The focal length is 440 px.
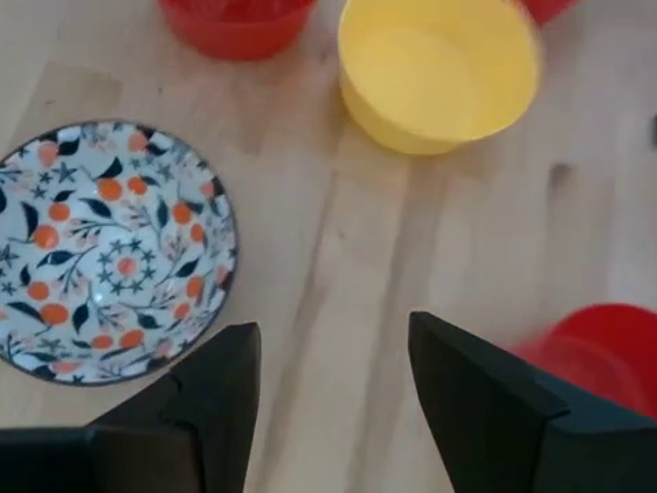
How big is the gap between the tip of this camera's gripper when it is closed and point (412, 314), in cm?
2.1

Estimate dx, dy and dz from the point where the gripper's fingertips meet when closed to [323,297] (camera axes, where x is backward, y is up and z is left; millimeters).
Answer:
(-146, -9, 4)

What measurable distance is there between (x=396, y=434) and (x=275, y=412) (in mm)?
67

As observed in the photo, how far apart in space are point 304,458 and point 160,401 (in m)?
0.192

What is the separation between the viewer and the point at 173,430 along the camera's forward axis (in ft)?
0.178

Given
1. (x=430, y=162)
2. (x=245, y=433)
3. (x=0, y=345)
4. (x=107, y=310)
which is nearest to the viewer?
(x=245, y=433)

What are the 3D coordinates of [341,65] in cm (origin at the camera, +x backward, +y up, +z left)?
(-25.4, 10.3, -0.7)

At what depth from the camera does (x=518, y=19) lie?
10.79 inches

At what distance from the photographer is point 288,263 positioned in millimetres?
256

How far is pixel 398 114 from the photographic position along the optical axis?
0.289m

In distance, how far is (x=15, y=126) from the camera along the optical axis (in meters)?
0.243

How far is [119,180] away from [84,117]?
6.6 cm

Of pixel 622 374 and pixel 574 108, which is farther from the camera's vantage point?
pixel 574 108

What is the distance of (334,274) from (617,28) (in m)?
0.295

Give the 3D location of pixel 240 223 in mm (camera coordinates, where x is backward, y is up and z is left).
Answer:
(-257, 13, 52)

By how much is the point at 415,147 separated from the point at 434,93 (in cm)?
5.6

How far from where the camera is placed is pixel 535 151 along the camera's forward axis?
1.017 feet

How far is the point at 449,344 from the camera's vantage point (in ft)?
0.285

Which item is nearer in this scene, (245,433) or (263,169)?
(245,433)

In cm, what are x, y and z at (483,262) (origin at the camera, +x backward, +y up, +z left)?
(-28.2, -1.0, -9.5)

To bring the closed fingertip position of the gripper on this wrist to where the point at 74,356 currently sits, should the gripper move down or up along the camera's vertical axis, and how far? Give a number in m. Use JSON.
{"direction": "down", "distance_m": 0.029}

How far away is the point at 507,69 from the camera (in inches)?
11.05

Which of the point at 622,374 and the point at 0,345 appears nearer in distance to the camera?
the point at 0,345

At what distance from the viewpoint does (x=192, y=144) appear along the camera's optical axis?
0.262 meters

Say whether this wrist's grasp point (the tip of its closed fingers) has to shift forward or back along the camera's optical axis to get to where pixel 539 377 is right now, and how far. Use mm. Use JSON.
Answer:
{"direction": "back", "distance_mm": 37}

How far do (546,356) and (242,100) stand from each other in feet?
0.784

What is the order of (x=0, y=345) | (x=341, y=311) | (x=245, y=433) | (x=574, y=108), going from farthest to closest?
(x=574, y=108), (x=341, y=311), (x=0, y=345), (x=245, y=433)
